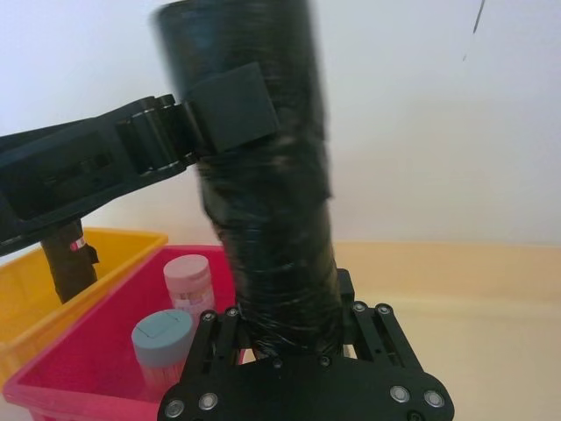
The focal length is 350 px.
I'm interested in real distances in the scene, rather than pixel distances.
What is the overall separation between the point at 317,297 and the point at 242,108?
74mm

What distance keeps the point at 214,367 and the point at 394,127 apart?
0.362 m

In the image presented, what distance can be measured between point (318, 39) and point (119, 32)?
275 millimetres

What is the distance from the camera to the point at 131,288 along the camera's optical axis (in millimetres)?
392

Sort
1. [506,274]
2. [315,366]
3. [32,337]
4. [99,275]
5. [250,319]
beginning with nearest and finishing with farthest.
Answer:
[315,366] < [250,319] < [32,337] < [506,274] < [99,275]

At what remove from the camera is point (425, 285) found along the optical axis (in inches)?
16.31

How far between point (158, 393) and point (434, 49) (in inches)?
16.81

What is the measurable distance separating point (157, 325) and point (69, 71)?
0.435 meters

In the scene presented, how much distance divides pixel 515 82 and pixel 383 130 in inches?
5.52

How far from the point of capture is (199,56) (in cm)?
9.2

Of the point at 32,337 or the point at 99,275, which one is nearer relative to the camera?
the point at 32,337

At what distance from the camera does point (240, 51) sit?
0.297 feet

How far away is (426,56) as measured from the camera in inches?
14.59

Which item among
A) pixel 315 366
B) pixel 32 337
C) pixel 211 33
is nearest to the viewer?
pixel 211 33

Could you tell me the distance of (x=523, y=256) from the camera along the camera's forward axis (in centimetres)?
37.7

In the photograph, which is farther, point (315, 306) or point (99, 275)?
point (99, 275)

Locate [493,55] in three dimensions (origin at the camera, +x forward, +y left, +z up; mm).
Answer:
(353, -220, 161)

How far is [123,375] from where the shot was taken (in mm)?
345

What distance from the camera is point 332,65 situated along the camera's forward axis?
1.314 ft

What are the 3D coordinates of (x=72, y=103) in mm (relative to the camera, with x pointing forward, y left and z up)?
(532, 327, 168)

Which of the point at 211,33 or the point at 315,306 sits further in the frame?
the point at 315,306

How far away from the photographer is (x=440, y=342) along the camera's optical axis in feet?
1.186

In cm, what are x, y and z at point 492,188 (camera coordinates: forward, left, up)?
(40.4, -24.8, 2.7)
